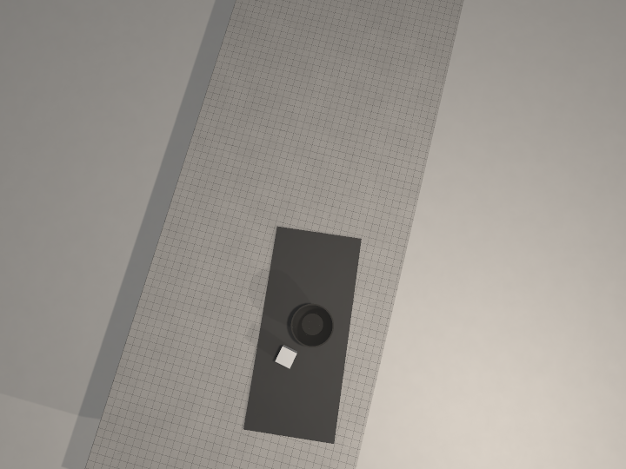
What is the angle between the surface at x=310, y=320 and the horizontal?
1 deg

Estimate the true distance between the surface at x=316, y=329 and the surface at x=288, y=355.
9.0 cm

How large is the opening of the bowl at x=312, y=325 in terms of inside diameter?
9.1 cm

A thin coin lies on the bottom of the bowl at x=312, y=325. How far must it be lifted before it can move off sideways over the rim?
4.4 cm

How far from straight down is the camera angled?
9 deg

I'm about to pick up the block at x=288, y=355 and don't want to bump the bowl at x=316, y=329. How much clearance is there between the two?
2.6 cm

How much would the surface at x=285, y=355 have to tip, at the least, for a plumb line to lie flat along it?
90 deg

